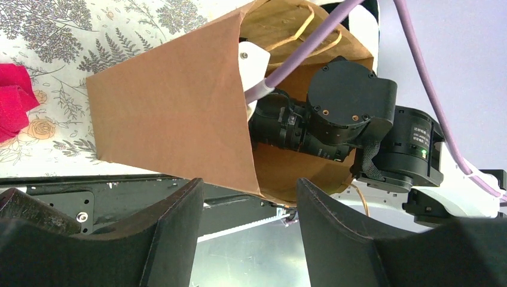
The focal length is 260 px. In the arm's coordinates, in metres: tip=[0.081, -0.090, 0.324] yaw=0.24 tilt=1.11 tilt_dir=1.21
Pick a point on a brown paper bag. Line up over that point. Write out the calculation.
Brown paper bag: at (168, 106)
Going straight down, the gripper lands at: (82, 153)
Gap right in the image ≈ 0.004 m
Gap up in the image ≈ 0.049 m
Image right, in the arm's axes = (cos(yaw), sin(yaw)) = (cos(0.24), sin(0.24)) = (0.971, 0.238)
Image up, in the arm's axes = (-sin(yaw), cos(yaw)) = (-0.238, 0.971)
Move = gap right × image right + gap up × image up = 0.004 × (0.971, 0.238) + 0.049 × (-0.238, 0.971) = (-0.008, 0.049) m
Target = tip + move = (0.081, -0.090) + (-0.008, 0.049) = (0.073, -0.041) m
Length of the move = √((-0.008)² + 0.049²) = 0.050 m
Lined up before moving (within 0.02 m)? 0.050 ≥ 0.02, so no
